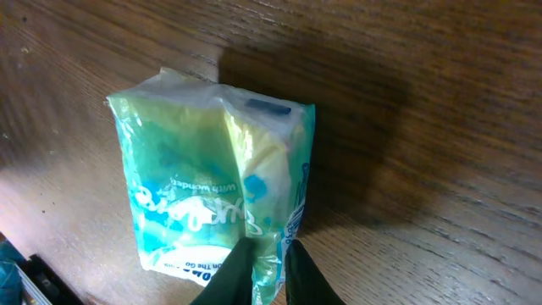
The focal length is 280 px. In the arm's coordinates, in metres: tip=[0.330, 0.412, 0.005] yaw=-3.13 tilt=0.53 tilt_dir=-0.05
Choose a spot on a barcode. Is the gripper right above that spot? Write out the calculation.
Barcode: at (297, 211)
Going straight down, the gripper lands at: (286, 230)
Offset right in the picture ≈ 0.011 m
Offset up in the picture ≈ 0.022 m
Picture right, in the arm's axes = (cos(yaw), sin(yaw)) = (cos(-3.13), sin(-3.13)) = (-1.000, -0.012)
Picture up, in the arm's axes = (-sin(yaw), cos(yaw)) = (0.012, -1.000)
Move = offset right × picture right + offset up × picture up = 0.011 × (-1.000, -0.012) + 0.022 × (0.012, -1.000) = (-0.011, -0.022) m
Target = tip + move = (0.330, 0.412) + (-0.011, -0.022) = (0.319, 0.390) m
Length of the move = √((-0.011)² + (-0.022)²) = 0.025 m
Lined up (within 0.02 m)? 0.025 ≥ 0.02, so no
